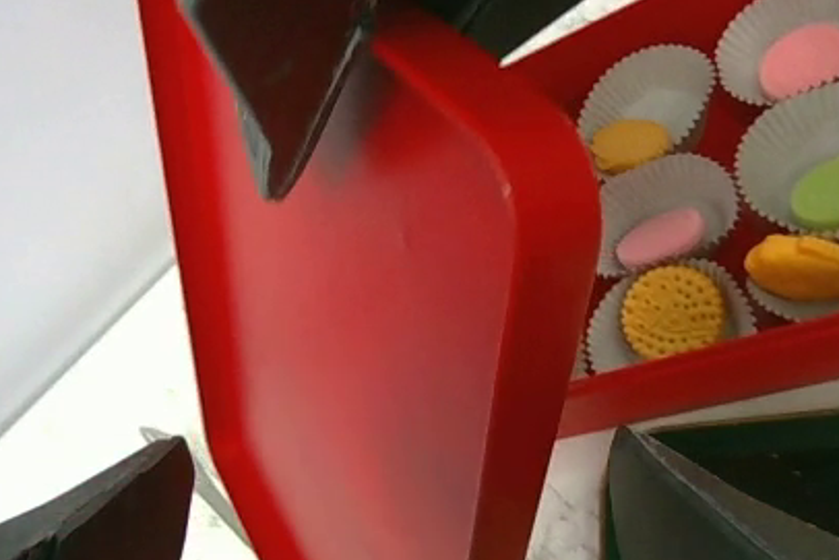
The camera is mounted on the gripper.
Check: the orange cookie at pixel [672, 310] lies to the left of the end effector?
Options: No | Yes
No
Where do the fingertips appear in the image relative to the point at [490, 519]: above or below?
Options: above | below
above
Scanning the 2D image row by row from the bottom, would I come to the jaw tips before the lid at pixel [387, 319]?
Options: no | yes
yes
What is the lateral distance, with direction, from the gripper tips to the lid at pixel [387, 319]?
left: 0.2 cm
